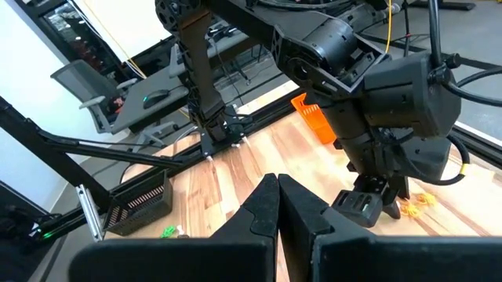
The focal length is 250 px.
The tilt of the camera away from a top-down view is 57°.
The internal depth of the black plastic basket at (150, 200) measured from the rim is 3.9 cm.
